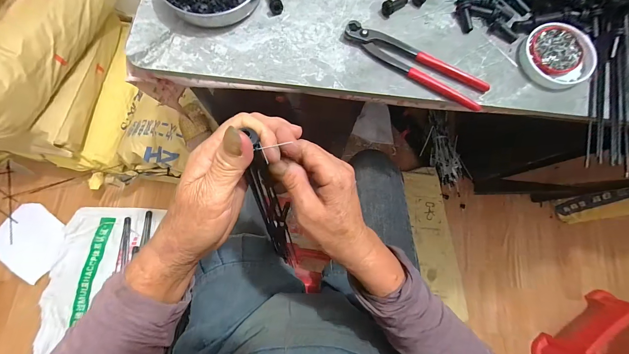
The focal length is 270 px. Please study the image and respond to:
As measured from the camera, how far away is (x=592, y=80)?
359 millimetres

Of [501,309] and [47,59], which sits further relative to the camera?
[501,309]

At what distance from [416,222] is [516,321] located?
1.926 feet

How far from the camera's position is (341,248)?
23.3cm

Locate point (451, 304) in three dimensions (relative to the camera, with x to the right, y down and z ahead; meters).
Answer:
(0.549, 0.512, 1.073)

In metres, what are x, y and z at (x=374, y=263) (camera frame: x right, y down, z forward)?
(0.056, 0.081, 0.250)

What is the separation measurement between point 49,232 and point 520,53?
154.2 centimetres

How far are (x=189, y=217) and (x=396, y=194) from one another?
1.288ft

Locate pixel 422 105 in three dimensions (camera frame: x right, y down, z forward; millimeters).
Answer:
(148, -99, 367)

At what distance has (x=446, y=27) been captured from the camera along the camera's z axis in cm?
38.0

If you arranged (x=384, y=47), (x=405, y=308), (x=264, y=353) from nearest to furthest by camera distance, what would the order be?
(x=405, y=308) < (x=264, y=353) < (x=384, y=47)

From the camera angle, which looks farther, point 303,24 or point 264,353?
point 303,24

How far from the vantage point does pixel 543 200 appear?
44.14 inches

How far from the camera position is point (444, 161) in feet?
3.645

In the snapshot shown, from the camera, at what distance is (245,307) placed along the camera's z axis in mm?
406

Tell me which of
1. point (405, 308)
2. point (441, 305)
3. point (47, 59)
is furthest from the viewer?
point (47, 59)

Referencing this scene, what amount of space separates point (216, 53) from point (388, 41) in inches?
9.06

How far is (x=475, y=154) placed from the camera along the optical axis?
1.100 metres

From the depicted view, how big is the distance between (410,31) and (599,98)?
0.865 feet

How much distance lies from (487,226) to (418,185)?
0.342 metres

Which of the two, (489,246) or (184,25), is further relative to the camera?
(489,246)

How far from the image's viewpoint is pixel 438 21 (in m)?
0.381

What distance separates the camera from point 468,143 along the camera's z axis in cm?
112.8
